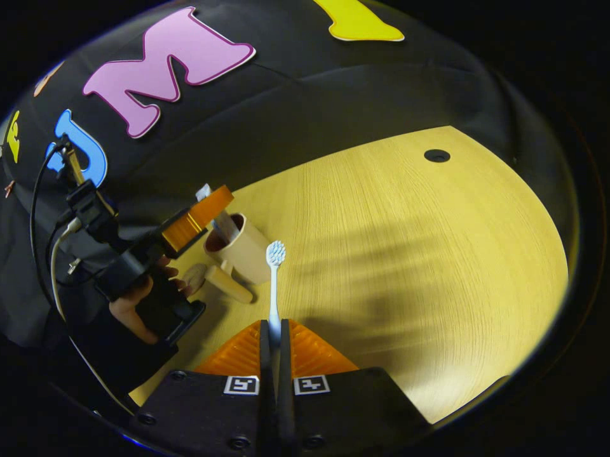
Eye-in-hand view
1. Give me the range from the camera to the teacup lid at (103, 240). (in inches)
no teacup lid in this image
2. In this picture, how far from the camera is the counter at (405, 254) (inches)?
9.0 in
